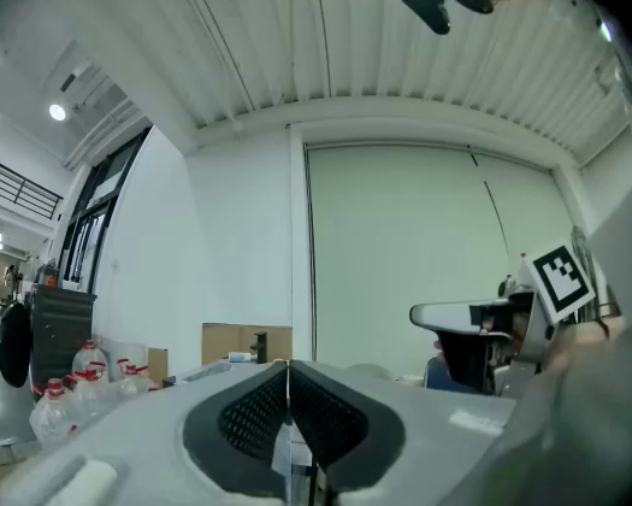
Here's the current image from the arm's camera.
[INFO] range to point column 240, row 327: 97cm
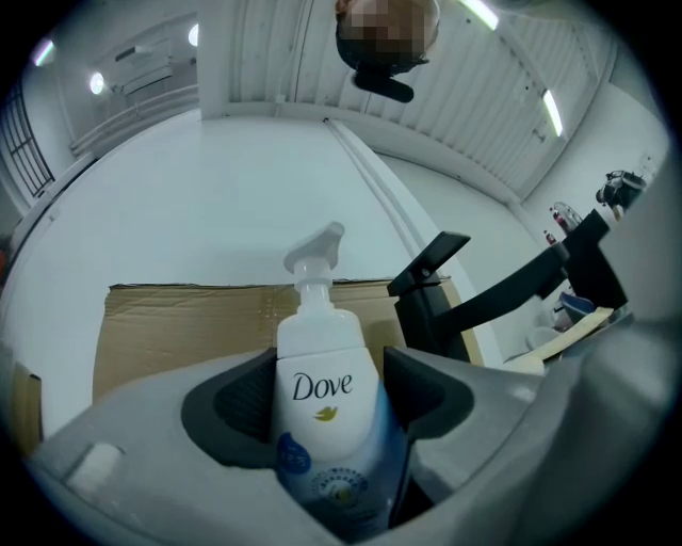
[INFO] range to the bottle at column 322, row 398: 6cm
